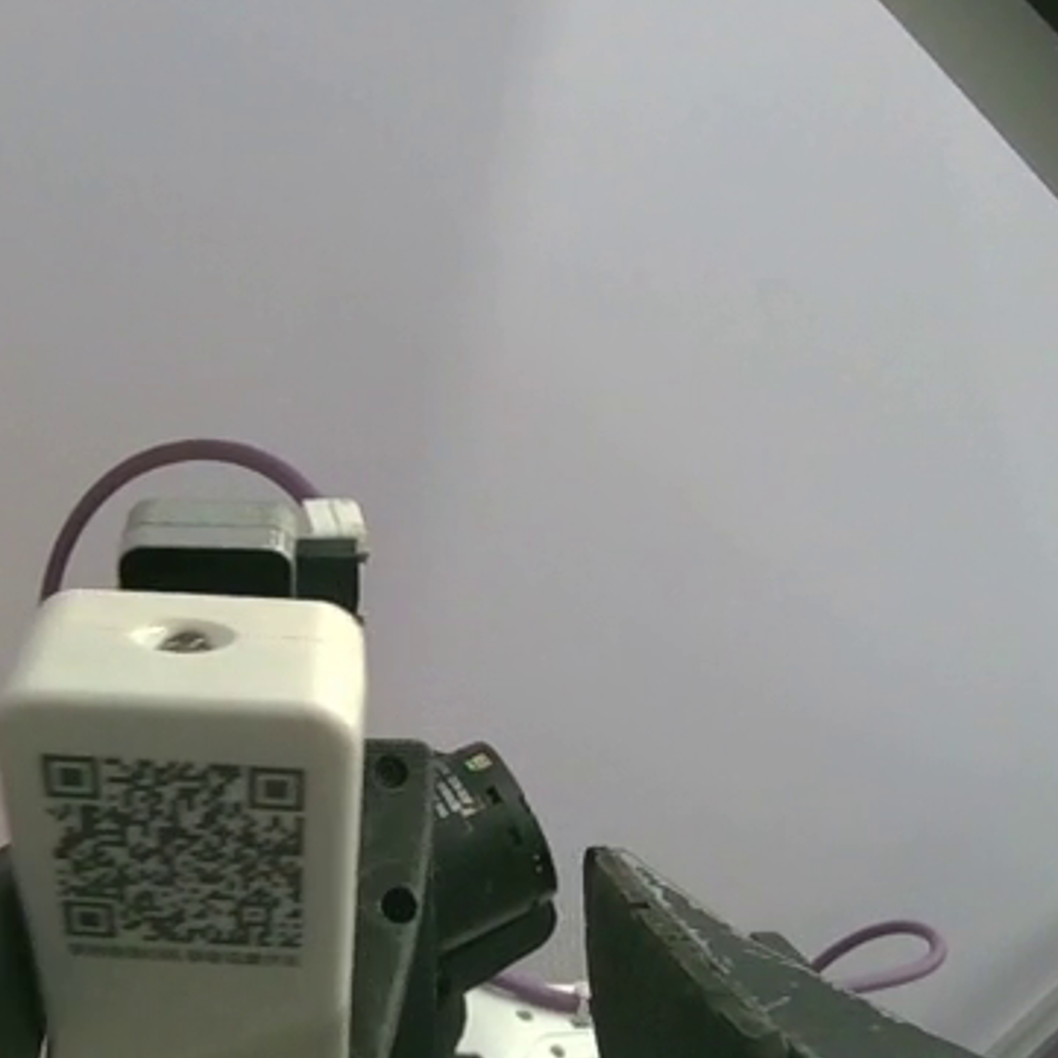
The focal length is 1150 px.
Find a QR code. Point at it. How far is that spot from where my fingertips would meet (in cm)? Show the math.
Where the fingertips would meet: pixel (318, 869), depth: about 14.8 cm
QR code: pixel (177, 854), depth: about 11.7 cm
Forward = object depth - fingertip depth = 11.7 - 14.8 = -3.1 cm
Right of the fingertips: about -1.3 cm
Down from the fingertips: about -0.7 cm
Total distance = sqrt(forward^2 + right^2 + down^2) = sqrt((-3.1)^2 + (-1.3)^2 + (-0.7)^2) = 3.4 cm
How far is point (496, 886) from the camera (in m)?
0.34
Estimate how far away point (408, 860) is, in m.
0.25
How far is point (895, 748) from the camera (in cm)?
77.4
